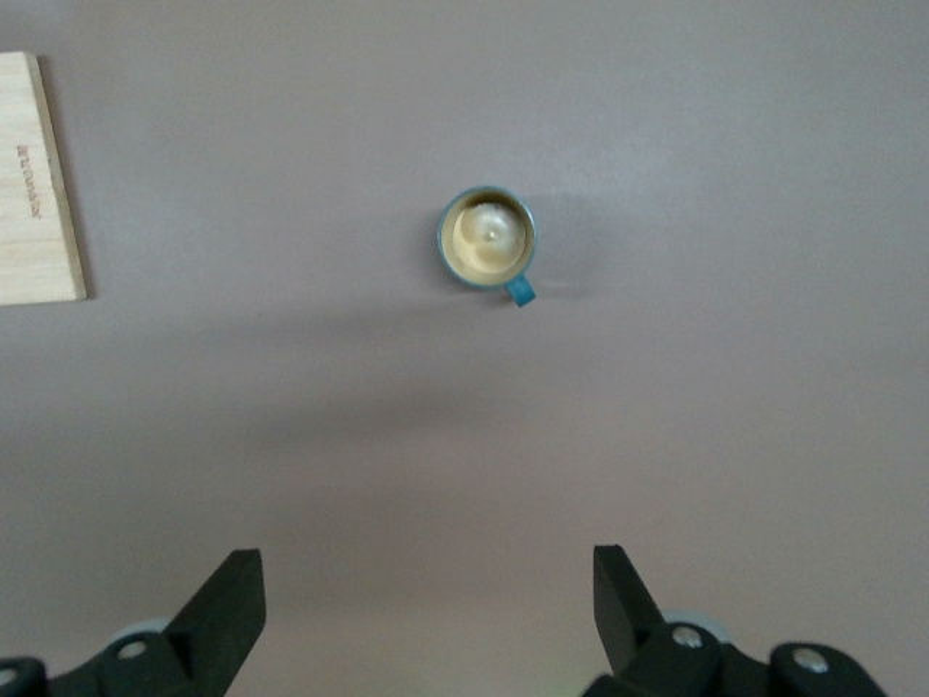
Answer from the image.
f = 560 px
Question: Straight-line distance, gripper fingertips to the handle? Use cm.
Answer: 39.3cm

Question: how far do I still have to push forward to be even with the cup
Use cm.
Answer: 41.1cm

Question: Is the cup on the left or right of the gripper as seen in the photo?
Answer: right

Question: on the wrist cam picture how far up or down is the cup from where the fingers aim
Use cm.
Answer: 13.7cm up

